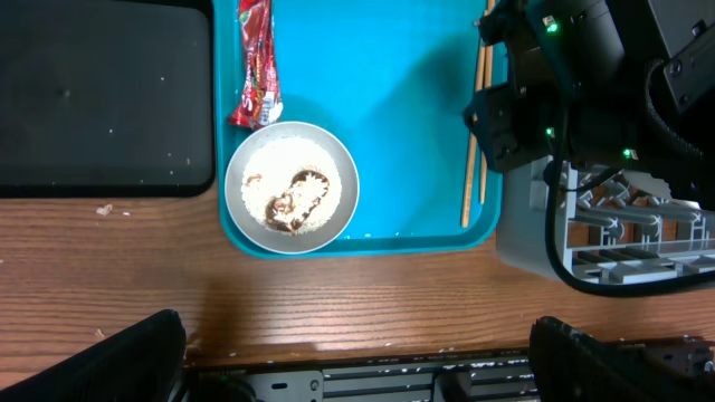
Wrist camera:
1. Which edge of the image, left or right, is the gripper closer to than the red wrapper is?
right
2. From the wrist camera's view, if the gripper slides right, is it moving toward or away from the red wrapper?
away from
